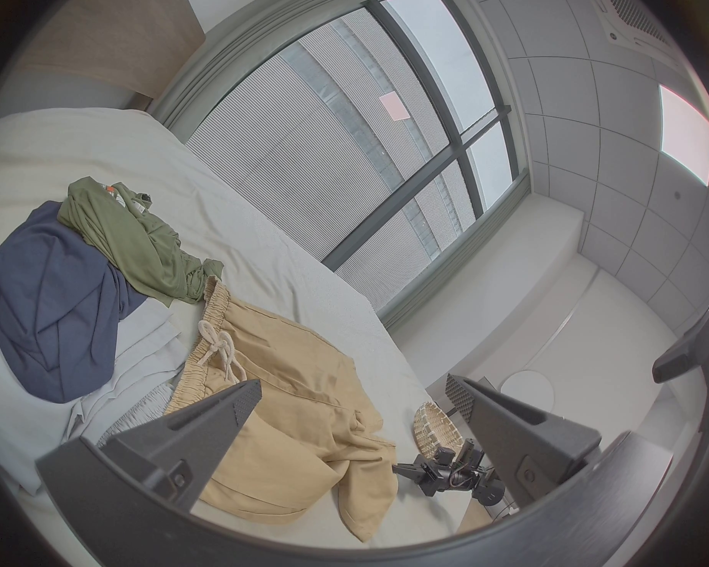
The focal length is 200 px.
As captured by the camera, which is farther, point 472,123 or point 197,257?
point 472,123

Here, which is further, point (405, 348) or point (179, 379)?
point (405, 348)

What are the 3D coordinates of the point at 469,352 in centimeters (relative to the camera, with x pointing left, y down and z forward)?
(-110.7, 66.8, 170.8)

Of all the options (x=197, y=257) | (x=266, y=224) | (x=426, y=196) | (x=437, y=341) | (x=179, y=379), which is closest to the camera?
(x=179, y=379)

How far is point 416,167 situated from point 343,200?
74.3cm

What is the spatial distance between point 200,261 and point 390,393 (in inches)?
26.85

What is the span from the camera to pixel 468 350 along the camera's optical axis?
5.636 feet

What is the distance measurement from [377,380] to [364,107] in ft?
5.556

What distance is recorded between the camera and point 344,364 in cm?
55.1

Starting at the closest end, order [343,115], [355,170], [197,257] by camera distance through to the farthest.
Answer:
[197,257] < [343,115] < [355,170]

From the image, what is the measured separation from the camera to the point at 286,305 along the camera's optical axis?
0.533 meters

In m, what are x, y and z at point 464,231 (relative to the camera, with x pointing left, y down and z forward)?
(-1.279, -0.605, 2.099)

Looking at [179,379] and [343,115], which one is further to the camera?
[343,115]

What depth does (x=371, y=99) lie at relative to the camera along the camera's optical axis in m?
1.128

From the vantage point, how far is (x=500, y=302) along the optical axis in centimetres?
174.0

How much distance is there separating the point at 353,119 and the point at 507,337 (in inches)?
110.38

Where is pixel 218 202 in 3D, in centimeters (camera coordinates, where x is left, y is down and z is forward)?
(51.2, -30.6, 62.3)

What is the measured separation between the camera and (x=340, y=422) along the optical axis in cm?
23.9

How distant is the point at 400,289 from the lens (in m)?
2.173

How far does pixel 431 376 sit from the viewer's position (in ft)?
5.901

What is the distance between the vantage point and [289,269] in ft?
2.508

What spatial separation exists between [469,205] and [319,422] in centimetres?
240.9

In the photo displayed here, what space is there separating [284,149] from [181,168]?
2.646ft
